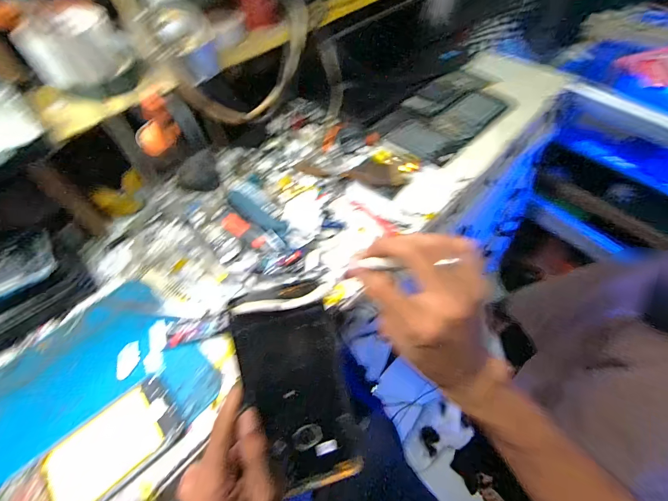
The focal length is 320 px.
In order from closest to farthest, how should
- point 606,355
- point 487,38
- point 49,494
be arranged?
point 49,494, point 606,355, point 487,38

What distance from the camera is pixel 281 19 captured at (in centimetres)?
48.6

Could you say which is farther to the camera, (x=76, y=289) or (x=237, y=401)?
(x=76, y=289)

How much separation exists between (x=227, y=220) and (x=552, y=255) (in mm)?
1149

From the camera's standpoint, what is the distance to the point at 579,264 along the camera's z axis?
1020mm

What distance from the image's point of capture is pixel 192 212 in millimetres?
467

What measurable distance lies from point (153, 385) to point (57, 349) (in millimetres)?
138

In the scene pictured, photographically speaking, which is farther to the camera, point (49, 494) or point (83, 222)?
point (83, 222)

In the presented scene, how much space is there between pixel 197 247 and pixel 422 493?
1.683 feet

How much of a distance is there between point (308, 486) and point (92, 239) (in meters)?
0.42

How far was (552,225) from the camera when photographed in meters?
1.10

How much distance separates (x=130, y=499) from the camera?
10.82 inches

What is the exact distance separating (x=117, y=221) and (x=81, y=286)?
0.11 m

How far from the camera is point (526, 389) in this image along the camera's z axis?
960mm

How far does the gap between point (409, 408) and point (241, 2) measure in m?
1.13

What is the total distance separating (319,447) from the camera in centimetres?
24.7

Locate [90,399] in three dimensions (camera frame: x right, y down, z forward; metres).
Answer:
(-0.247, 0.151, 0.321)

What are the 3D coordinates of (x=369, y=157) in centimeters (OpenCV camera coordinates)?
(5.7, -15.1, 51.0)

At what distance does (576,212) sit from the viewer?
3.367 feet

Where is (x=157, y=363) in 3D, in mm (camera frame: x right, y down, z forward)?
(-189, 121, 339)

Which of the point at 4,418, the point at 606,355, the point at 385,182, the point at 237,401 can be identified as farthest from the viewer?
the point at 606,355

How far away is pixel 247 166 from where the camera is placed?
525 millimetres

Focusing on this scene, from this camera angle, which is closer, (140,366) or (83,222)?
(140,366)
